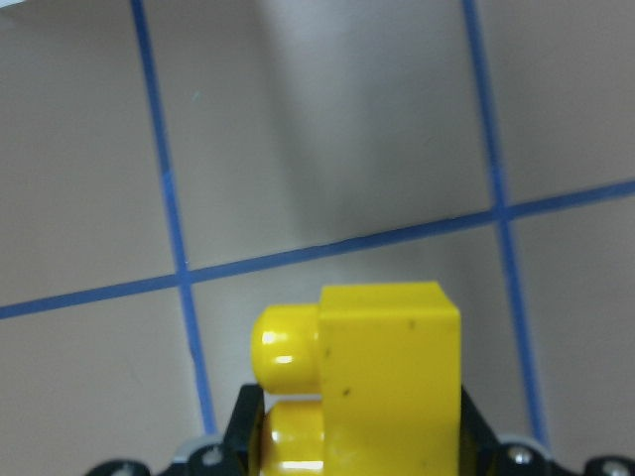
So how far away from us is the point at [406, 86] in this picture, in m? 0.360 meters
What's the distance from my viewpoint to the point at [42, 303], in m? 0.377 meters
Let me know the depth of the point at [143, 58]. Measure in m. 0.369 meters
How far does the camera sit from the point at [583, 169], in m? 0.349 meters
The point at [212, 355] is how far from the camera, in m? 0.364 meters
Depth reading at the point at [144, 303], in m? 0.373 meters
Depth of the point at [574, 368] from the viewer, in m? 0.349 meters
